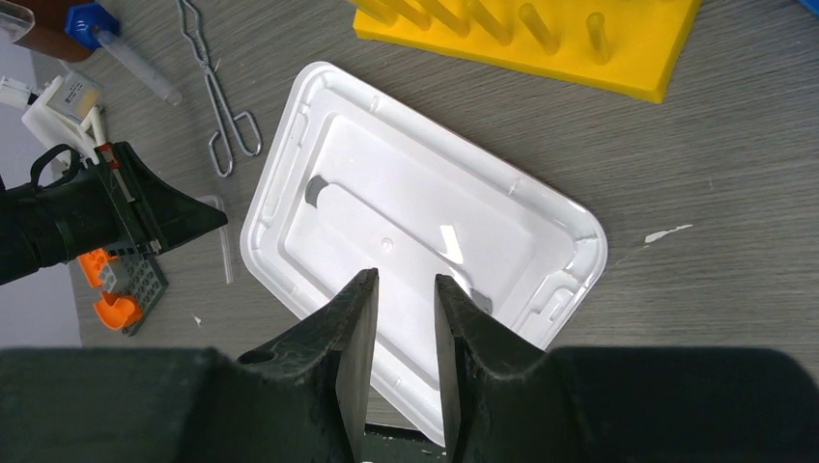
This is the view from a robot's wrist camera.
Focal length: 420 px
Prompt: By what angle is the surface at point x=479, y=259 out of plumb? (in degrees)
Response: 90

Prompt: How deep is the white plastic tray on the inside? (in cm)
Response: 1.2

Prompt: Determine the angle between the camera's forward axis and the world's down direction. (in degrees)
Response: 30

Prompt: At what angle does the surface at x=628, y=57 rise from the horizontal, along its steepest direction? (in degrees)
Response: 2

